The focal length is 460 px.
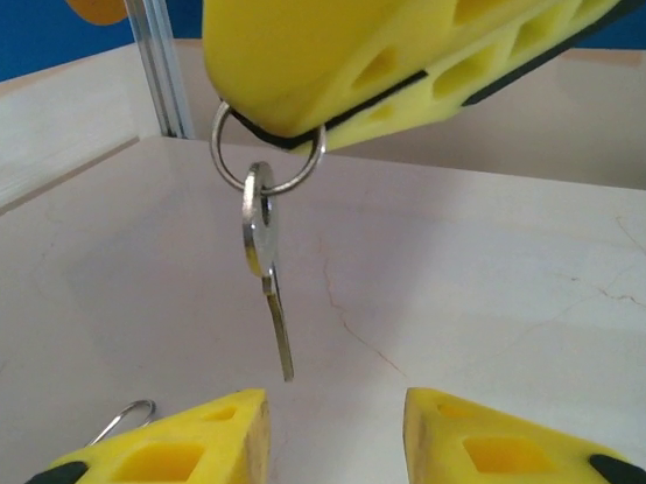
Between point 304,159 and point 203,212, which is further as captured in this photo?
point 304,159

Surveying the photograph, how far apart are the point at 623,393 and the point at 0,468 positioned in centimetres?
37.0

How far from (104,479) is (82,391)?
0.939 feet

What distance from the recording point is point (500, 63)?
0.218 feet

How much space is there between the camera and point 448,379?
29.3 cm

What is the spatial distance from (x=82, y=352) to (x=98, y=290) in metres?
0.074

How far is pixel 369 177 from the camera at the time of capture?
1.782 ft

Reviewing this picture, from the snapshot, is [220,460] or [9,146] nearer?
[220,460]

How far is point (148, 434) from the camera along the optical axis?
0.073 metres

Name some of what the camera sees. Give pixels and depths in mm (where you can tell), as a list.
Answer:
- key (267, 253)
- small silver ring (218, 156)
- pale table (514, 278): 373 mm

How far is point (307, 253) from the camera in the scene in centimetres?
42.2

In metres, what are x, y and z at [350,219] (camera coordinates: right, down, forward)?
(0.028, -0.023, 0.467)

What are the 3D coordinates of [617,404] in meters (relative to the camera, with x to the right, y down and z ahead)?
(0.176, 0.097, 0.269)

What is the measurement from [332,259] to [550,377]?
0.647 feet

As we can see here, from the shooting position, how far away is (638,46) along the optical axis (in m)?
0.472

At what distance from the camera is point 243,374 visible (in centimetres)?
30.9

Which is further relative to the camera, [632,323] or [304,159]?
[304,159]

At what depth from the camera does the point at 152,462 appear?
7.2cm
